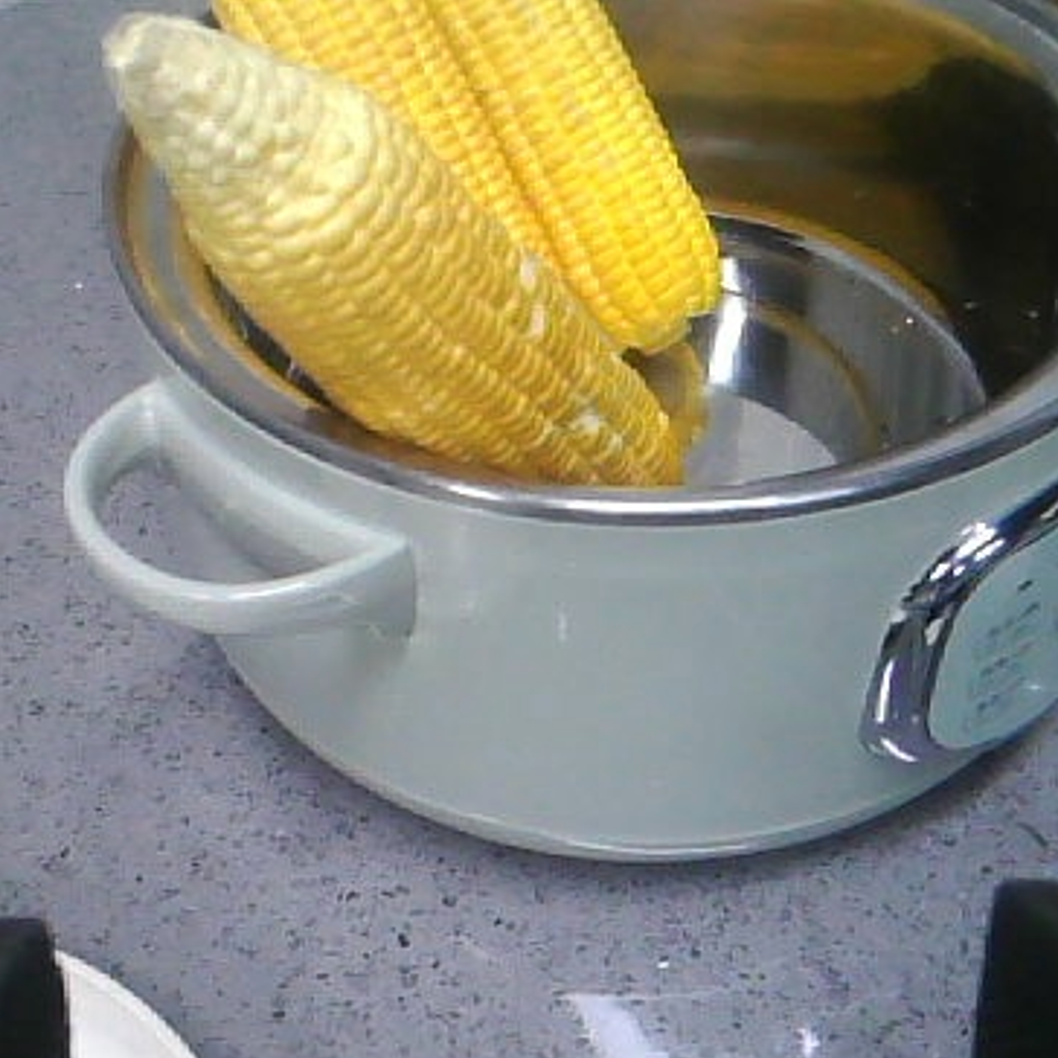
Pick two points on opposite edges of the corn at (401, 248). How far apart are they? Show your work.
Actual size ≈ 4.0 cm
Edge pixels: (292, 354), (463, 188)
Apparent size = sqrt((463 - 292)^2 + (354 - 188)^2) = 238 px
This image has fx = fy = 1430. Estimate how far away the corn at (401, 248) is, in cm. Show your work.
Depth = focal length * actual size / apparent size = 1430 * 4.0 / 238 = 24.0 cm
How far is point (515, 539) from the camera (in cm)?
25.3
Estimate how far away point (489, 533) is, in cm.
25.4
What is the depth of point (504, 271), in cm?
25.5
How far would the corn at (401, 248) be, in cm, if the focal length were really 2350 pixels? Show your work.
Depth = focal length * actual size / apparent size = 2350 * 4.0 / 238 = 39.5 cm
